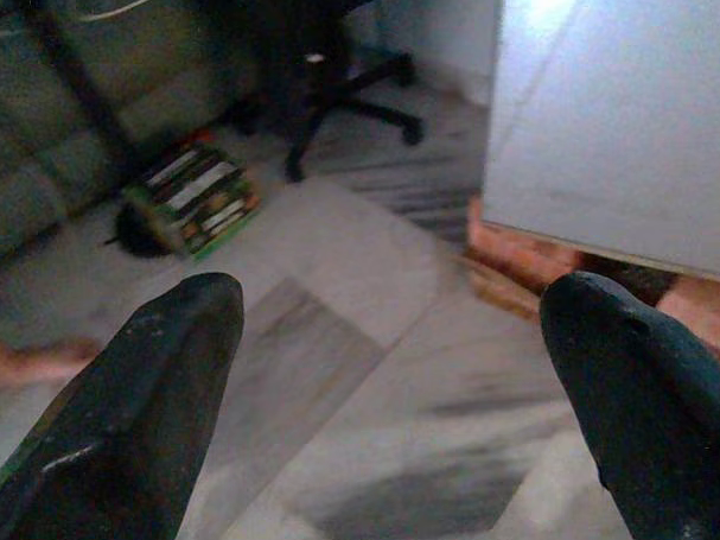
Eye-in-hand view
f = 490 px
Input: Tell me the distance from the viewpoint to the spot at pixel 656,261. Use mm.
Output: The spot at pixel 656,261 has a depth from the camera of 654 millimetres.
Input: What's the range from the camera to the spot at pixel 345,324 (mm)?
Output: The estimated depth of the spot at pixel 345,324 from the camera is 925 millimetres.
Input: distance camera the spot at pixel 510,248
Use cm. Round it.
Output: The spot at pixel 510,248 has a depth from the camera of 85 centimetres.
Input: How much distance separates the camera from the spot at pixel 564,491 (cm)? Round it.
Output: The spot at pixel 564,491 appears at a camera distance of 69 centimetres.
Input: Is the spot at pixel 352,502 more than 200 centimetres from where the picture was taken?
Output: Nope.
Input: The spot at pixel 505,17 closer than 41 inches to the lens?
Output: Yep.
